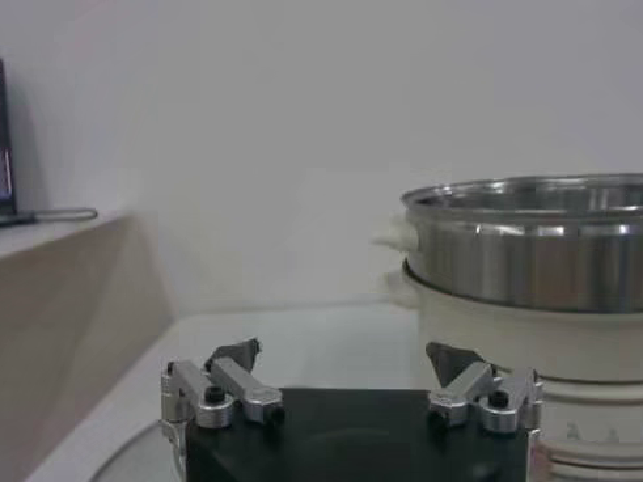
**The point at (514, 18) vs the steamer at (575, 315): is the first one farther from the camera? Format: JSON**
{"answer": true}

**The point at (242, 325) vs the point at (610, 193): is the first one farther from the camera? Format: JSON**
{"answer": true}

**The point at (25, 375) vs the point at (275, 56): is the first one farther from the camera? Format: JSON**
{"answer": true}

**What's the distance to the point at (212, 346) from the camera position? Answer in mm. No need to be exact. Format: JSON**
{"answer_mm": 646}

**depth from camera for the point at (83, 108)
Answer in mm. No need to be exact. Format: JSON**
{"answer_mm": 738}

**Find the real distance, not the image one, between the steamer at (575, 315) and the point at (514, 18). Answer in mm. No need to be exact. Format: JSON**
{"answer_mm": 533}

**What is the distance between the point at (242, 325) and the point at (83, 108), measured point to point? Answer in mm. No need to be exact. Format: JSON**
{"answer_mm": 460}

